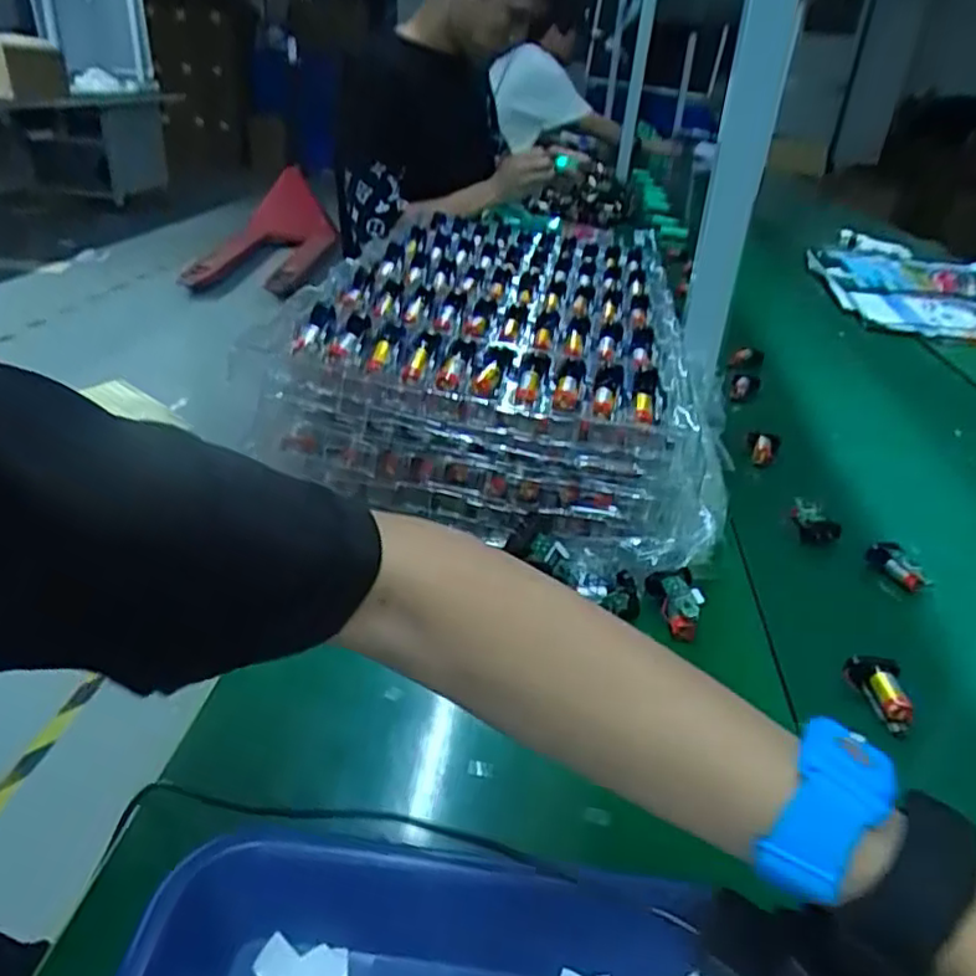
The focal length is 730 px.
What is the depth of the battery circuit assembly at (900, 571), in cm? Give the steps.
Endpoints: (870, 545), (927, 586)
Real size ≈ 5.6 cm
Apparent size = √((927 - 870)² + (586 - 545)²) = 70 px
Distance = focal length × real size / apparent size = 730 × 5.6 / 70 = 58.4 cm
